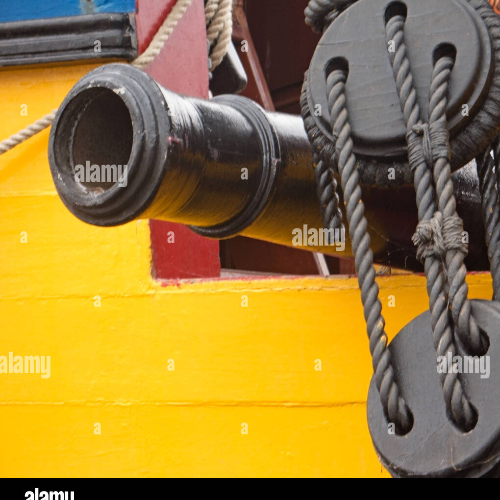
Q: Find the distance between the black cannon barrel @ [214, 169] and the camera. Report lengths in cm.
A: 150.9 cm
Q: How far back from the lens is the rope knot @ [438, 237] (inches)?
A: 55.1 in
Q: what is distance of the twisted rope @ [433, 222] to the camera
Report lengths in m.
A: 1.405 m
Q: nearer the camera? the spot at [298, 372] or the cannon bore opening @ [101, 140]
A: the cannon bore opening @ [101, 140]
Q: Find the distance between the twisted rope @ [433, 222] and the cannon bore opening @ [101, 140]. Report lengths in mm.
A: 440 mm
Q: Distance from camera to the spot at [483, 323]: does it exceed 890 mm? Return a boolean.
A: true
